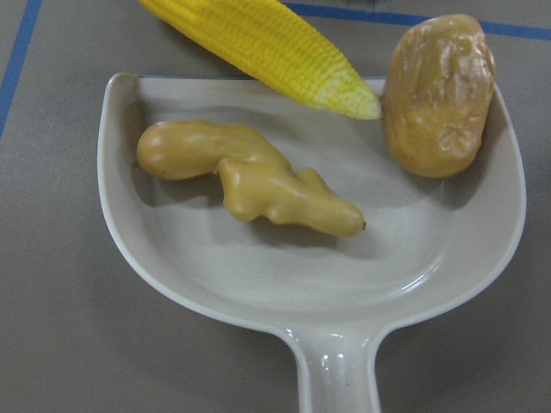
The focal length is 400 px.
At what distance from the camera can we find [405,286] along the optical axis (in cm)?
23.4

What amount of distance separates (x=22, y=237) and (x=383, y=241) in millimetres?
213

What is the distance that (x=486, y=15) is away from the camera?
29.5 cm

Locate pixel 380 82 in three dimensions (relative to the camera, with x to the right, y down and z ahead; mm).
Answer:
(70, -85, 269)

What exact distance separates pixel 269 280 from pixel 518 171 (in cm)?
14.8

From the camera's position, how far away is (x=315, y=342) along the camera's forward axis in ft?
0.550

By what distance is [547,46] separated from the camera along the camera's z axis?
0.290 m

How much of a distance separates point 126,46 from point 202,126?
9.9 centimetres

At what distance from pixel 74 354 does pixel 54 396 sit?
0.073ft

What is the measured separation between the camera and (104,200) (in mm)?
193

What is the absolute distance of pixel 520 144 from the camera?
0.872 feet

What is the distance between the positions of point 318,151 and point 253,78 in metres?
0.068

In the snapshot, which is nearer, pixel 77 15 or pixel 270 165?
pixel 270 165

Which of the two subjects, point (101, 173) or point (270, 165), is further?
point (270, 165)

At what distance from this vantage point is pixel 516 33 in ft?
0.958

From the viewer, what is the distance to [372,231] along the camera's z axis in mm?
243

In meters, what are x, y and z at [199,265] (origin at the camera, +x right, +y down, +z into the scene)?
(-0.044, 0.033, 0.232)

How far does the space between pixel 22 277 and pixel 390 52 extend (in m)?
0.275

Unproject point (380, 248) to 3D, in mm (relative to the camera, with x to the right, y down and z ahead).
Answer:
(63, 24, 240)

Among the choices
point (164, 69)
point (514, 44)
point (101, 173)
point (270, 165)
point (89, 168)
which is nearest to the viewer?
point (101, 173)

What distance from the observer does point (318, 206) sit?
0.724 feet

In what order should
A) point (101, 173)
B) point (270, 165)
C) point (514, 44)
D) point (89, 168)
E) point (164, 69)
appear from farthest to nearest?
1. point (514, 44)
2. point (164, 69)
3. point (89, 168)
4. point (270, 165)
5. point (101, 173)

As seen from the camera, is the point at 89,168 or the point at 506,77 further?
the point at 506,77
